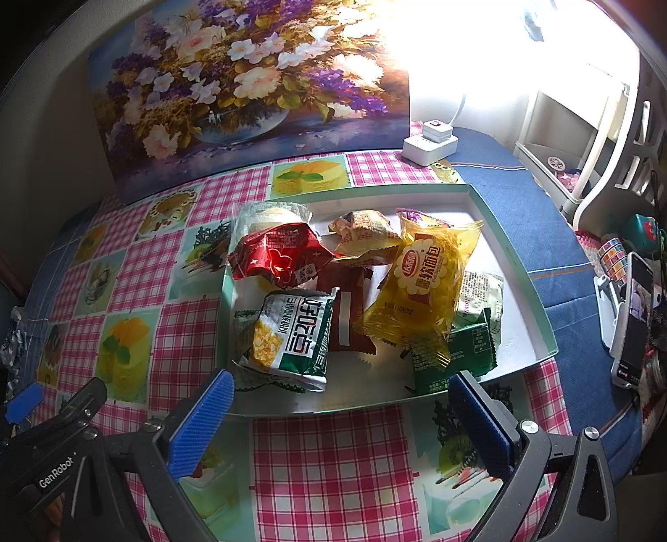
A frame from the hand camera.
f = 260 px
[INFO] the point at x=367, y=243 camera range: 0.199 m
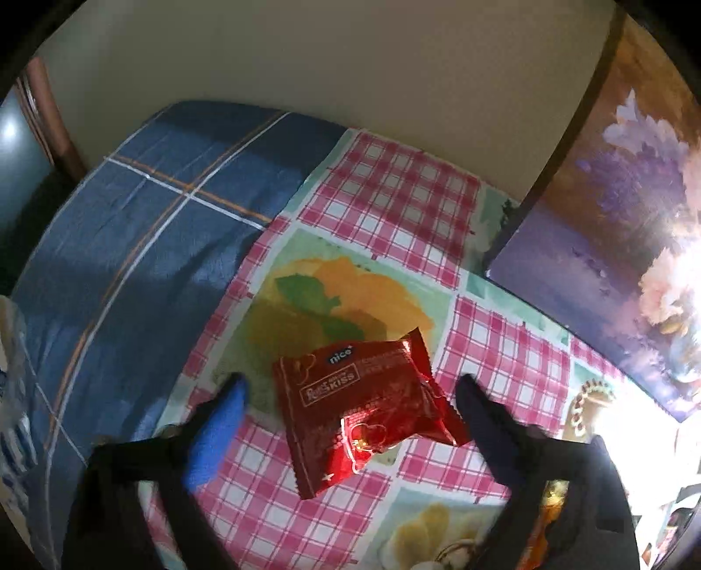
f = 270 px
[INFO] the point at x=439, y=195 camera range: 0.207 m
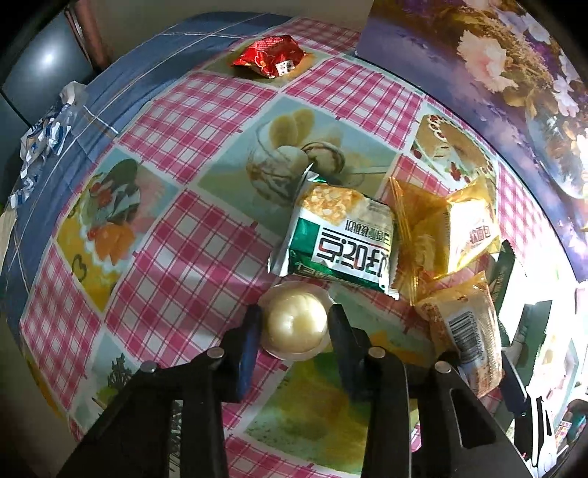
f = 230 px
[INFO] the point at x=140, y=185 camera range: 0.147 m
